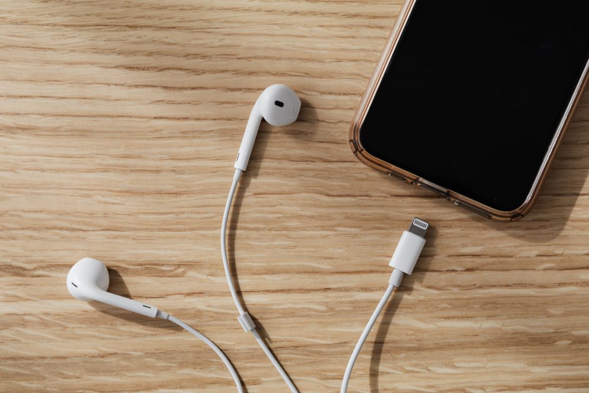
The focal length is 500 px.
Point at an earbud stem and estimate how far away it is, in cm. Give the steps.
Pixel: (122, 302)
Edges: (88, 293), (156, 313)
Size in pixels = √((156 − 88)² + (313 − 293)²) = 71 px
True size ≈ 2.7 cm
Depth = focal length × true size ÷ size in pixels = 500 × 2.7 ÷ 71 = 19.0 cm
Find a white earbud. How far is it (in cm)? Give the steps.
Pixel: (98, 285)
Edges: (69, 270), (154, 317)
Size in pixels = √((154 − 69)² + (317 − 270)²) = 97 px
True size ≈ 3.6 cm
Depth = focal length × true size ÷ size in pixels = 500 × 3.6 ÷ 97 = 18.6 cm
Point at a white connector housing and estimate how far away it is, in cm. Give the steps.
Pixel: (407, 252)
Edges: (399, 270), (415, 235)
Size in pixels = √((415 − 399)² + (270 − 235)²) = 38 px
True size ≈ 1.4 cm
Depth = focal length × true size ÷ size in pixels = 500 × 1.4 ÷ 38 = 18.4 cm
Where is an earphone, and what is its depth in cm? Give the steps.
Pixel: (271, 113)
Edges: (234, 166), (290, 88)
Size in pixels = √((290 − 234)² + (166 − 88)²) = 96 px
True size ≈ 3.5 cm
Depth = focal length × true size ÷ size in pixels = 500 × 3.5 ÷ 96 = 18.2 cm
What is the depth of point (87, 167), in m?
0.196
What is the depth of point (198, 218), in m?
0.196
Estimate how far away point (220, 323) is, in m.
0.195
